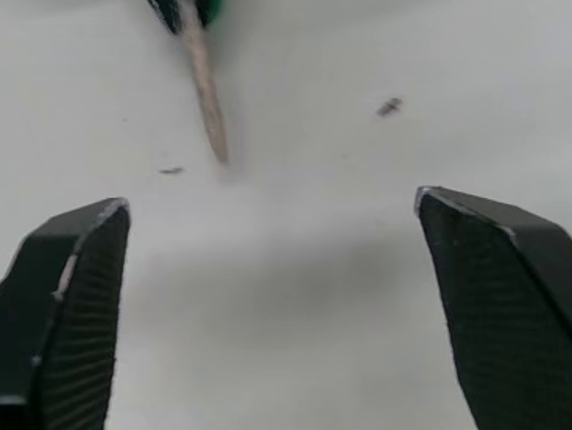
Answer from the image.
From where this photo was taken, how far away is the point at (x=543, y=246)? roughly 76 millimeters
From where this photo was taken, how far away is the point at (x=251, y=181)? roughly 161 millimeters
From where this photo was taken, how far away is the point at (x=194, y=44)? roughly 153 millimeters
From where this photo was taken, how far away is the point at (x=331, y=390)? roughly 129 millimeters
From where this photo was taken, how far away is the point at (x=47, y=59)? roughly 163 millimeters
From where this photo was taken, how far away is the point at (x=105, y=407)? roughly 82 millimeters
